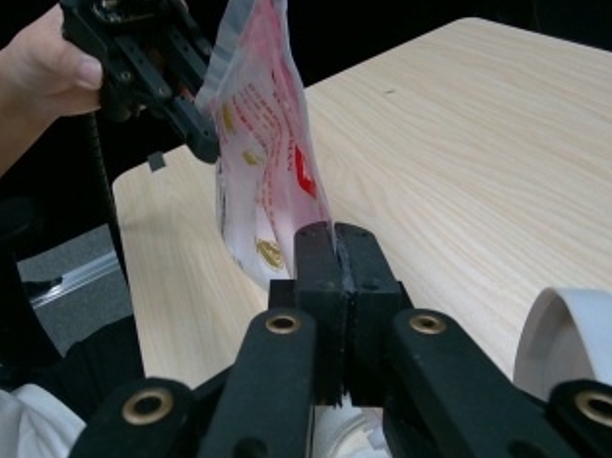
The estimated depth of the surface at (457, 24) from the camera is 64.9 cm.
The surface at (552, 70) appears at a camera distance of 49.9 cm.
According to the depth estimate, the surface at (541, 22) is 139.6 cm from the camera.
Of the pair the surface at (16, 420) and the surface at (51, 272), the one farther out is the surface at (51, 272).
